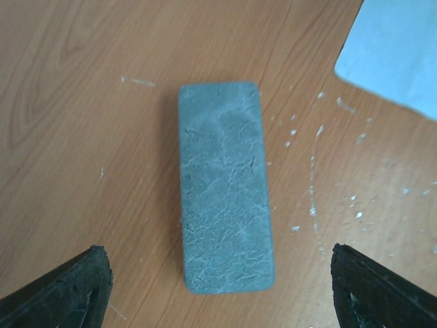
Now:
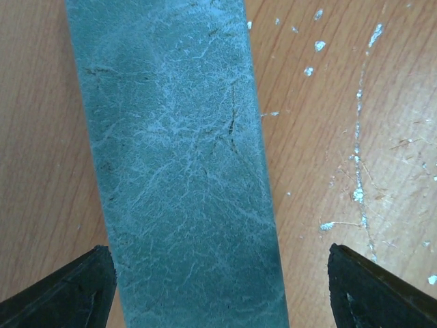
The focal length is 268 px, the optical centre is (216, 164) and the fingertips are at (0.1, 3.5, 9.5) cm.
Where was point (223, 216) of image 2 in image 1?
[245, 206]
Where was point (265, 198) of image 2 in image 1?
[266, 198]
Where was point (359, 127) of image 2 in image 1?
[312, 174]
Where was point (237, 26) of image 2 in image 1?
[257, 120]
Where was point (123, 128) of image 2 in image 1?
[199, 158]
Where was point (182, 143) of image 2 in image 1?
[228, 169]
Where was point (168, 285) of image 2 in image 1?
[213, 242]
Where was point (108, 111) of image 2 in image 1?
[193, 150]
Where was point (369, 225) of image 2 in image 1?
[318, 229]
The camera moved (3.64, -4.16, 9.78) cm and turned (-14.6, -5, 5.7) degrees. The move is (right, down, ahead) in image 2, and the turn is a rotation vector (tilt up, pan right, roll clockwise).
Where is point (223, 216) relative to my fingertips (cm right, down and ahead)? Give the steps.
Same point in image 1: (245, 206)
Lens distortion: small
With the camera's turn undone = (245, 206) rotated by (14.6, 5, -5.7) degrees = (269, 133)
Disparity in y = 133 − 216 = -83 px
Pixels from centre = 133 − 164 = -31 px
Depth = (focal length × move down − pixels from centre × move ahead) ÷ disparity = (268 × (-4.16) − (-31) × 9.78) ÷ (-83) = (-1114.88 − (-303.18)) ÷ (-83) = -811.7 ÷ (-83) = 9.8 cm
Right of the camera = (x − centre x) × depth ÷ focal length = (223 − 216) × 9.8 ÷ 268 = 0.3 cm
Down from the camera = (y − centre y) × depth ÷ focal length = (216 − 164) × 9.8 ÷ 268 = 1.9 cm
From the fingertips = (right, down, depth) − fingertips = (0.3, 1.9, 9.8) − (0.1, 3.5, 9.5) = (0.2, -1.6, 0.3) cm
Between the fingers? maybe
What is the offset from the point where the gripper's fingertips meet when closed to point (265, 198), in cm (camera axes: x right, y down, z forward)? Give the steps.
Same point in image 1: (266, 198)
Lens distortion: small
With the camera's turn undone = (266, 198) rotated by (14.6, 5, -5.7) degrees = (291, 123)
Disparity in y = 123 − 198 = -75 px
Pixels from centre = 123 − 164 = -41 px
Depth = (focal length × move down − pixels from centre × move ahead) ÷ disparity = (268 × (-4.16) − (-41) × 9.78) ÷ (-75) = (-1114.88 − (-400.98)) ÷ (-75) = -713.9 ÷ (-75) = 9.5 cm
Right of the camera = (x − centre x) × depth ÷ focal length = (265 − 216) × 9.5 ÷ 268 = 1.7 cm
Down from the camera = (y − centre y) × depth ÷ focal length = (198 − 164) × 9.5 ÷ 268 = 1.2 cm
From the fingertips = (right, down, depth) − fingertips = (1.7, 1.2, 9.5) − (0.1, 3.5, 9.5) = (1.6, -2.3, 0.0) cm
Between the fingers? no
